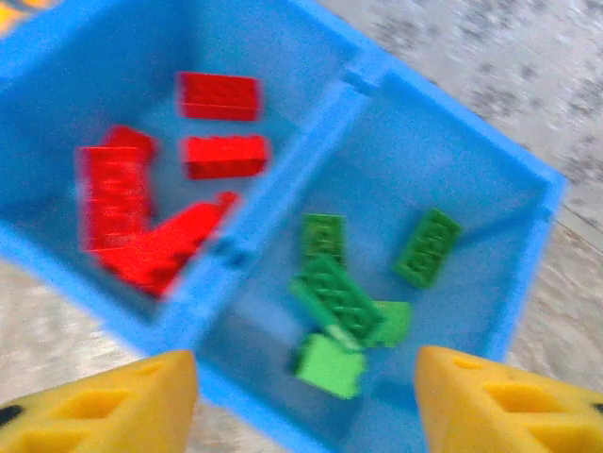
If an outpainting tool extended the scene outward past the red lego at (x=210, y=96), away from the long green brick at (x=340, y=306), which border would grow, right or left? Answer in JSON.
Answer: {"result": "left"}
Suppose someone nudged the red lego at (x=210, y=96) farther from the gripper. In the camera's view, would it shift left or right? Answer in JSON.
Answer: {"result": "left"}
If you traced a finger across the picture starting from its left side, would it hit the red two-by-two brick at (x=152, y=260) after the long green brick at (x=340, y=306)? Answer in JSON.
Answer: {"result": "no"}
In the camera view, is neither 'the gripper is right of the red two-by-two brick at (x=152, y=260)' nor 'the red two-by-two brick at (x=152, y=260) is left of the gripper' false? Answer in JSON.
Answer: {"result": "yes"}
